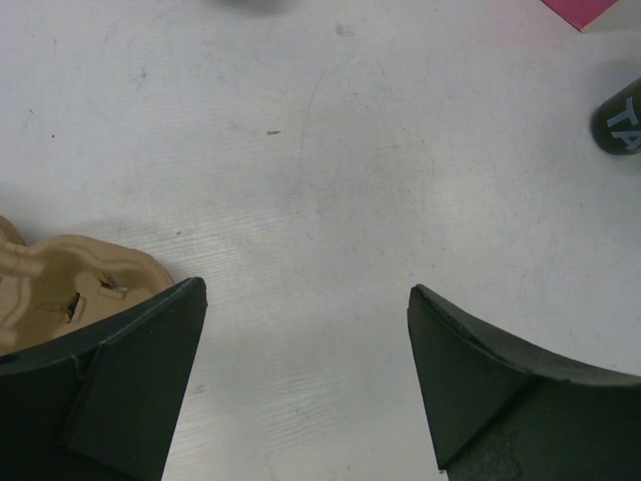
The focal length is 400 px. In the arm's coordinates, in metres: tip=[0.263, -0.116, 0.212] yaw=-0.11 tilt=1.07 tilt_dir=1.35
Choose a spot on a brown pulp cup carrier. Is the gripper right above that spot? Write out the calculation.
Brown pulp cup carrier: pixel (65, 283)
Spot straight below the gripper: (270, 302)
Offset right in the picture ≈ -0.150 m
Offset up in the picture ≈ 0.011 m
Picture right, in the arm's axes = (cos(yaw), sin(yaw)) = (cos(-0.11), sin(-0.11)) = (0.994, -0.110)
Picture up, in the arm's axes = (-sin(yaw), cos(yaw)) = (0.110, 0.994)
Move = offset right * picture right + offset up * picture up = -0.150 * (0.994, -0.110) + 0.011 * (0.110, 0.994) = (-0.148, 0.027) m
Goal = tip + move = (0.263, -0.116) + (-0.148, 0.027) = (0.115, -0.089) m
Length of the move = sqrt((-0.148)^2 + 0.027^2) = 0.150 m
Lined up (within 0.02 m)? 0.150 >= 0.02, so no
